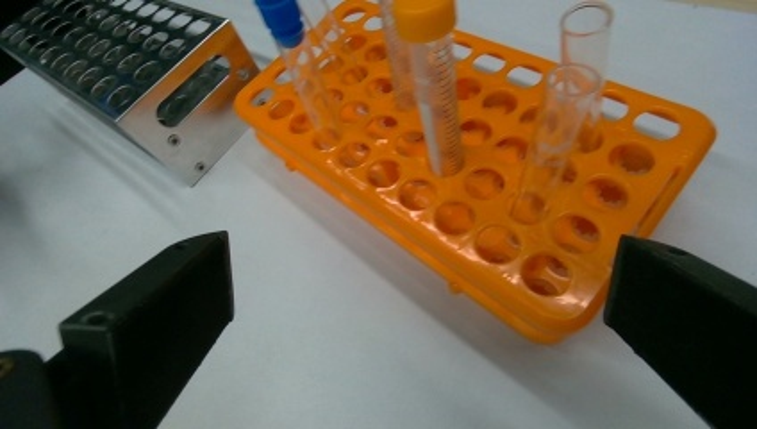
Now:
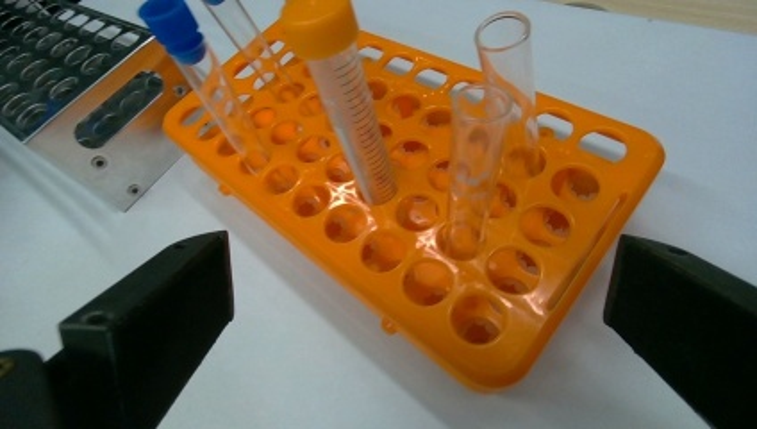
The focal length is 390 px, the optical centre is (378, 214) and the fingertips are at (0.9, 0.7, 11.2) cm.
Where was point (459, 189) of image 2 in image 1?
[540, 158]
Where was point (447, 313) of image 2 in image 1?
[518, 271]
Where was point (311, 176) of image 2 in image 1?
[382, 151]
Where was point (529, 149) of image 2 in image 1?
[591, 126]
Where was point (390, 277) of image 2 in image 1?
[461, 240]
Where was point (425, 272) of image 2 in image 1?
[488, 237]
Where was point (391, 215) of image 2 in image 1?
[460, 186]
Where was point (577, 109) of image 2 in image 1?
[633, 92]
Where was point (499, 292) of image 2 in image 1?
[564, 252]
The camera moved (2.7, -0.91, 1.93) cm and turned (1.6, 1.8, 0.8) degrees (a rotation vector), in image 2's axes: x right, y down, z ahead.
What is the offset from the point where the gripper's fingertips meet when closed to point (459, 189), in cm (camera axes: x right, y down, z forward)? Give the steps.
Match in image 1: (540, 158)
Lens distortion: small
Corrected for the turn = (540, 158) rotated by (-1.6, -1.8, -0.8) degrees = (525, 168)
Disparity in x = 525 - 459 = 66 px
Pixels from centre = 525 - 378 = 147 px
Depth = (focal length × move right - pixels from centre × move ahead) / disparity = (390 × 2.7 - 147 × 1.93) / 66 = (1053 - 283.71) / 66 = 769.29 / 66 = 11.7 cm
Right of the camera = (x - centre x) × depth / focal length = (459 - 378) × 11.7 / 390 = 2.4 cm
Down from the camera = (y - centre y) × depth / focal length = (189 - 214) × 11.7 / 390 = -0.8 cm
From the fingertips = (right, down, depth) - fingertips = (2.4, -0.8, 11.7) - (0.9, 0.7, 11.2) = (1.5, -1.5, 0.5) cm
Between the fingers? maybe
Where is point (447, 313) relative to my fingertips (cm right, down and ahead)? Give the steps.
Match in image 1: (518, 271)
Lens distortion: small
Corrected for the turn = (518, 271) rotated by (-1.6, -1.8, -0.8) degrees = (506, 280)
Disparity in x = 506 - 447 = 59 px
Pixels from centre = 506 - 378 = 128 px
Depth = (focal length × move right - pixels from centre × move ahead) / disparity = (390 × 2.7 - 128 × 1.93) / 59 = (1053 - 247.04) / 59 = 805.96 / 59 = 13.7 cm
Right of the camera = (x - centre x) × depth / focal length = (447 - 378) × 13.7 / 390 = 2.4 cm
Down from the camera = (y - centre y) × depth / focal length = (313 - 214) × 13.7 / 390 = 3.5 cm
From the fingertips = (right, down, depth) - fingertips = (2.4, 3.5, 13.7) - (0.9, 0.7, 11.2) = (1.5, 2.8, 2.5) cm
Between the fingers? no
